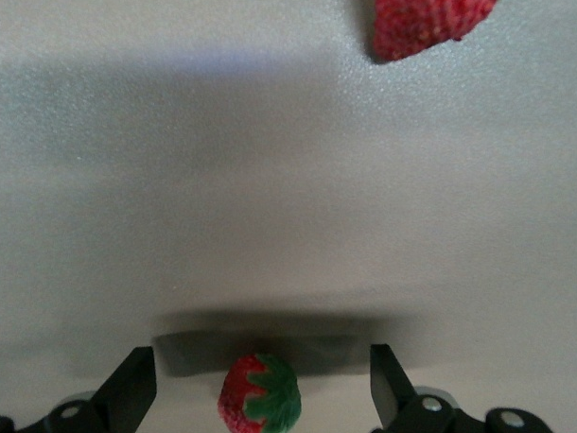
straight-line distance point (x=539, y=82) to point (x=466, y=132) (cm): 2.6
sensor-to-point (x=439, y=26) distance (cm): 8.9
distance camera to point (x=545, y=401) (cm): 15.9
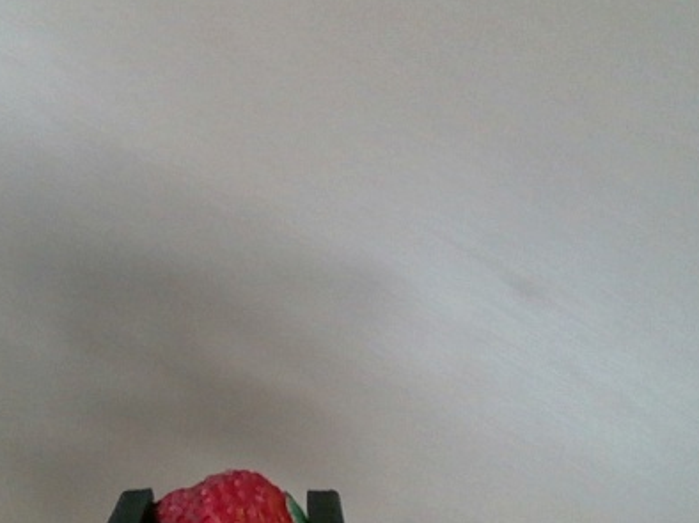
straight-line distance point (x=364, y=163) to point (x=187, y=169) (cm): 6.6
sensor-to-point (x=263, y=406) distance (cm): 25.1
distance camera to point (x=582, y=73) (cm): 25.9
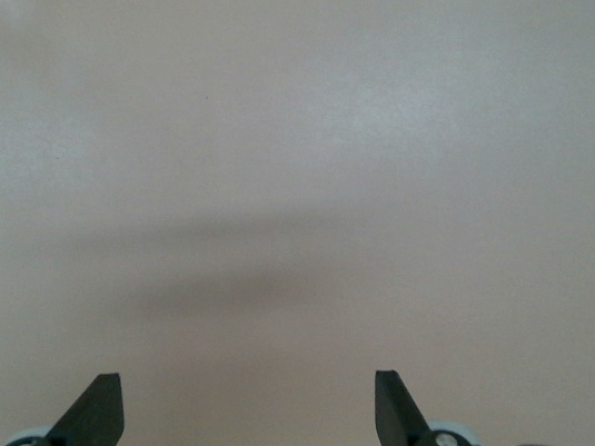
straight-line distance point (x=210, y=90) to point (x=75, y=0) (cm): 23.6
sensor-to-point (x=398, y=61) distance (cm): 58.5
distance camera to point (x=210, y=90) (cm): 60.7
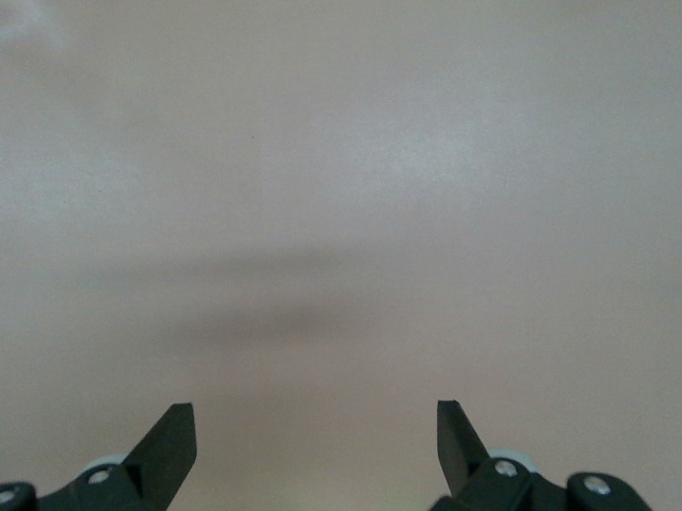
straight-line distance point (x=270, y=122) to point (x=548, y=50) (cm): 40.5
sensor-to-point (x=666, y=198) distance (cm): 59.6
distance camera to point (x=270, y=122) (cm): 60.1
